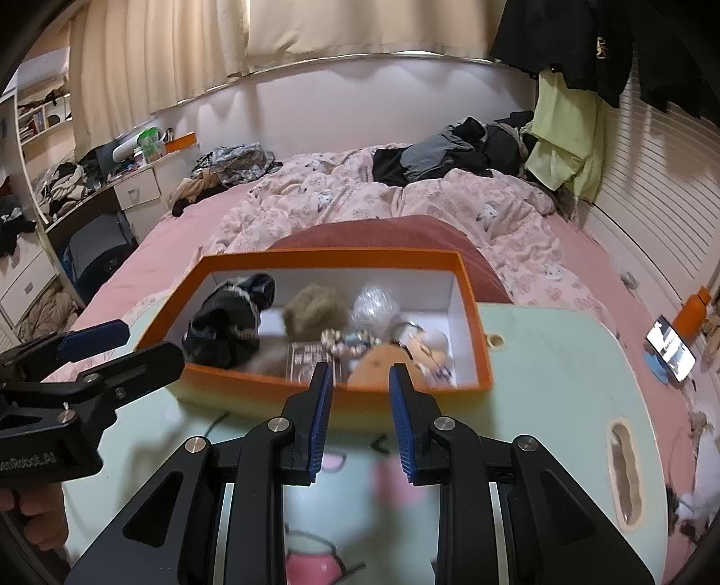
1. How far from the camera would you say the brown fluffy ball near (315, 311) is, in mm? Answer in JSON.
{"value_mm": 215}
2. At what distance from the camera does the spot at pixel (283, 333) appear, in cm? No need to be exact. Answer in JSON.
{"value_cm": 25}
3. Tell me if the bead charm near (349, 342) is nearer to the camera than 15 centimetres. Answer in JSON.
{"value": false}
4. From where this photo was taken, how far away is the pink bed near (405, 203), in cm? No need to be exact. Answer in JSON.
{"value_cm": 64}
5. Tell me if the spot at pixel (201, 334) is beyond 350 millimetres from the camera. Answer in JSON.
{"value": false}
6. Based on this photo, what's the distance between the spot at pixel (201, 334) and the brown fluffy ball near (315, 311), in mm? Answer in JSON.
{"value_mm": 90}
